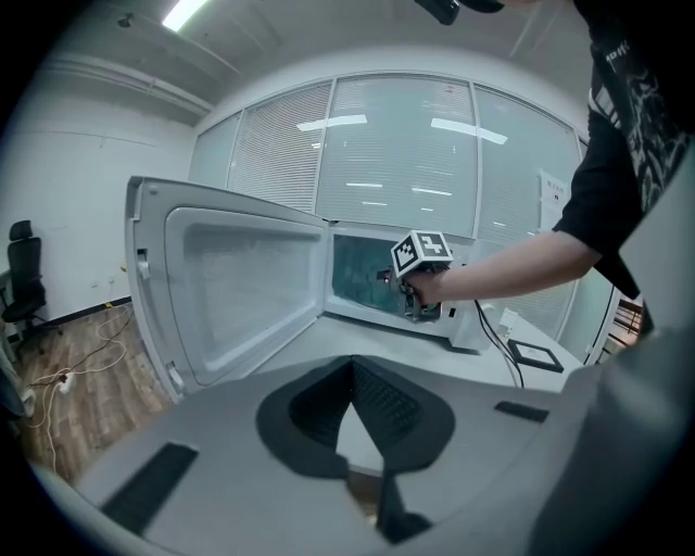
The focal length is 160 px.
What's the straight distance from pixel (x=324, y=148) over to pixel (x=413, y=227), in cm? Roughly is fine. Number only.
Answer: 87
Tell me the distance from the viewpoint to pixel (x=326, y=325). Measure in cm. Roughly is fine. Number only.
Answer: 40
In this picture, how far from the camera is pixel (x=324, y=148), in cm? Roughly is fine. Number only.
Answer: 102
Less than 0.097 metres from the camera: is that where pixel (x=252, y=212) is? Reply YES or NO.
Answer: NO
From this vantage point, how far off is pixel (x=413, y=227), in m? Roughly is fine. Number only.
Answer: 0.97
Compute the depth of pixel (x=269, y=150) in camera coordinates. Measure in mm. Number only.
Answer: 1147
